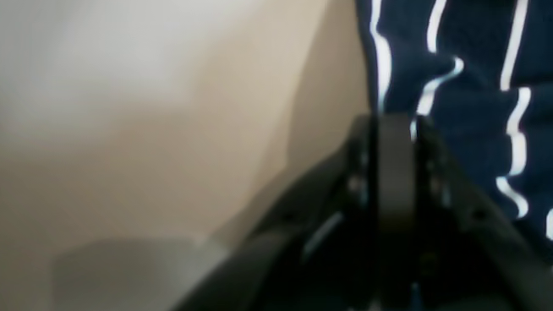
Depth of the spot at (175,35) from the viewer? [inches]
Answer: About 6.5 in
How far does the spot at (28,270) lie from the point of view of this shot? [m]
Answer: About 0.179 m
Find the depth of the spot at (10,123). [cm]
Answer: About 18.0 cm
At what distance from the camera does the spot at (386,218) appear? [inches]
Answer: About 3.8 in
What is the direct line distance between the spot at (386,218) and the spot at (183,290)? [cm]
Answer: About 9.2 cm
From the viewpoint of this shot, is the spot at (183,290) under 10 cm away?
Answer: Nope
